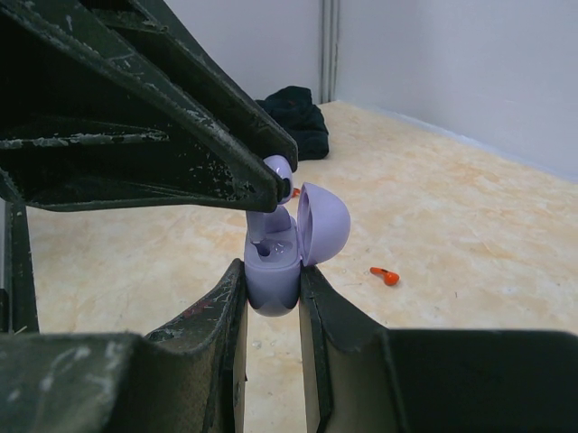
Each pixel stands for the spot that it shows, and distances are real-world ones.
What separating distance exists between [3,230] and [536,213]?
2.364 ft

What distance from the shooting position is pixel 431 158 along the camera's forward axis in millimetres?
613

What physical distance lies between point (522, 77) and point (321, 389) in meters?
0.659

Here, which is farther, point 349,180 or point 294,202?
point 349,180

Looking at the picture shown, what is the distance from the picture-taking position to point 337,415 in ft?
0.209

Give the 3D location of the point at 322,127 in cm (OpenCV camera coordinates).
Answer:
(6.6, -18.0, 69.4)

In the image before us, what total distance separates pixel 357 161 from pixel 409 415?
1.966 feet

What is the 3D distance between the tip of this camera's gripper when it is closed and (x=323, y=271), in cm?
25.0

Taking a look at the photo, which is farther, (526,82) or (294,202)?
(526,82)

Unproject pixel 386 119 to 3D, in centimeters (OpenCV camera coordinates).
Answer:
(21.7, -22.2, 78.3)

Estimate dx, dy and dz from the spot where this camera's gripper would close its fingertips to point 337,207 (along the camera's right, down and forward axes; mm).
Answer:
(21, -25, -23)

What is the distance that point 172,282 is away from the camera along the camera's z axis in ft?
1.266

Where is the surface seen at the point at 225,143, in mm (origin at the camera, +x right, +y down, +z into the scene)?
(-17, -20, 96)

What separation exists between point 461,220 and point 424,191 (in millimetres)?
80

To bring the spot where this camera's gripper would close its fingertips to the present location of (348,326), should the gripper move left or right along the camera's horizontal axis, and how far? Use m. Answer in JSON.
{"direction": "right", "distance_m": 0.017}

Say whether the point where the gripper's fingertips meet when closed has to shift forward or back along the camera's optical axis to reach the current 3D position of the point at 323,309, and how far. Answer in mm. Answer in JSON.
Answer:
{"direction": "back", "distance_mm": 56}

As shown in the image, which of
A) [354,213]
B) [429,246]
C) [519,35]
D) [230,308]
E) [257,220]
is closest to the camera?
[230,308]

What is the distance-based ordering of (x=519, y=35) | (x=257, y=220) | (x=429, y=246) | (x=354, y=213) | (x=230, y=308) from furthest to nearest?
(x=519, y=35) → (x=354, y=213) → (x=429, y=246) → (x=257, y=220) → (x=230, y=308)

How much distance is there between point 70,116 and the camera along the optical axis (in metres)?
0.099

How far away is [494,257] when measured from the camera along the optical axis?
0.401 metres

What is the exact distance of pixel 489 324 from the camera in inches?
12.84

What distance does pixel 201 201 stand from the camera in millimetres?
111

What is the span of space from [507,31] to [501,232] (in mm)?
345

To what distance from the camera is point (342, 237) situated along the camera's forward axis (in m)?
0.124

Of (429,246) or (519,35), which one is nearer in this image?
(429,246)

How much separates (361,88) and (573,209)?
0.541 meters

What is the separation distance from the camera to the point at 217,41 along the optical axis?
73.4cm
